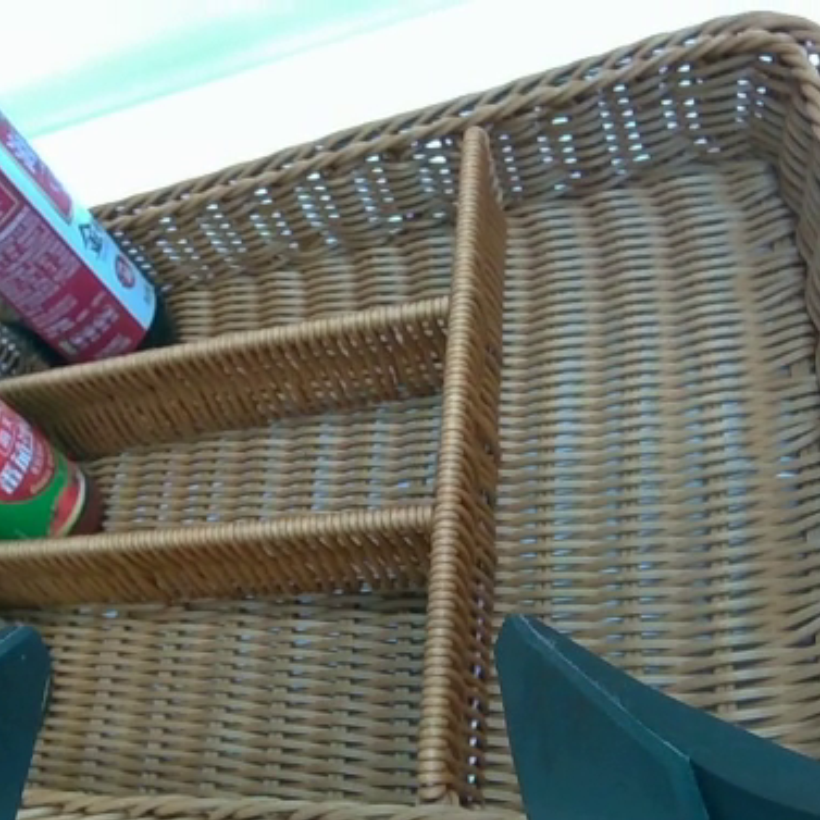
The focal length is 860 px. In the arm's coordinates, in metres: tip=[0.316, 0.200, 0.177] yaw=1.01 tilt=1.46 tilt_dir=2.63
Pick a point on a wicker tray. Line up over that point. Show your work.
Wicker tray: at (740, 501)
Spot straight below the gripper: (444, 786)
Error right in the picture ≈ 0.094 m
Error up in the picture ≈ 0.091 m
Picture right, in the arm's axes = (cos(yaw), sin(yaw)) = (cos(1.01), sin(1.01)) = (0.532, 0.847)
Picture up, in the arm's axes = (-sin(yaw), cos(yaw)) = (-0.847, 0.532)
Move = error right · picture right + error up · picture up = 0.094 · (0.532, 0.847) + 0.091 · (-0.847, 0.532) = (-0.027, 0.128) m
Goal = tip + move = (0.316, 0.200) + (-0.027, 0.128) = (0.289, 0.328) m
Length of the move = √((-0.027)² + 0.128²) = 0.131 m
Already lined up (within 0.02 m)? 0.131 ≥ 0.02, so no
